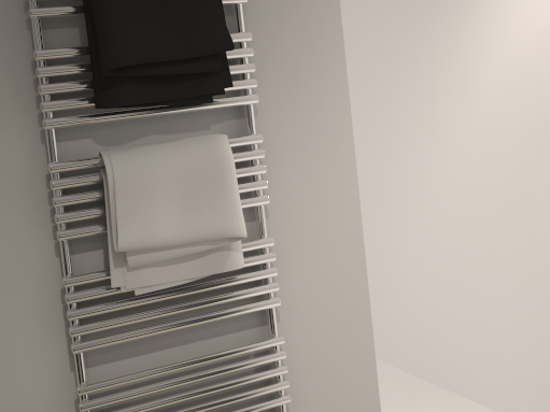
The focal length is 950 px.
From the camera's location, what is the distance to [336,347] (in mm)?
2307

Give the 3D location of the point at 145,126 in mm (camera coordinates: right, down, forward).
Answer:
(-277, -172, 2054)

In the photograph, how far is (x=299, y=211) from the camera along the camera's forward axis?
223 cm

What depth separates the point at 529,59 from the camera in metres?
3.58

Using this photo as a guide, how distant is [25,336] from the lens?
6.52 feet

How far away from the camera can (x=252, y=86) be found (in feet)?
6.91

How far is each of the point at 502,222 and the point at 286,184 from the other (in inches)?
75.6

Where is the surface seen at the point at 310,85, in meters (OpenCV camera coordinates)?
(0.08, -0.28, 2.21)

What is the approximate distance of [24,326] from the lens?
6.51 ft

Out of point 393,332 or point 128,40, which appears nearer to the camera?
point 128,40

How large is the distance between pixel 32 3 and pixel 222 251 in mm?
644

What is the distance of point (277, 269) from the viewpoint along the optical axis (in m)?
2.22

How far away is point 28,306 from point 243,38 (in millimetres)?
723

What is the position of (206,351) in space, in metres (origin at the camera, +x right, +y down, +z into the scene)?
(-0.15, 0.32, 2.16)

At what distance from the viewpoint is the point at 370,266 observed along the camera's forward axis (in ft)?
16.2

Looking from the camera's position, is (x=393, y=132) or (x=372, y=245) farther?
(x=372, y=245)

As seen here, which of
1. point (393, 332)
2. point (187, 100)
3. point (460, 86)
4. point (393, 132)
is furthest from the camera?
point (393, 332)

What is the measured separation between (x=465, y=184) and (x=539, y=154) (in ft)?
1.69

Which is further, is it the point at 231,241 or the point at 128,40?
the point at 231,241

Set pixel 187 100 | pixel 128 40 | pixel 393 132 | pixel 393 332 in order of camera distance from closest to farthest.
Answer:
pixel 128 40, pixel 187 100, pixel 393 132, pixel 393 332

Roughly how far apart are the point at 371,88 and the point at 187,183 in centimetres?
277

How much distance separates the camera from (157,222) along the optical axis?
6.49ft

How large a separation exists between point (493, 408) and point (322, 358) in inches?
83.8
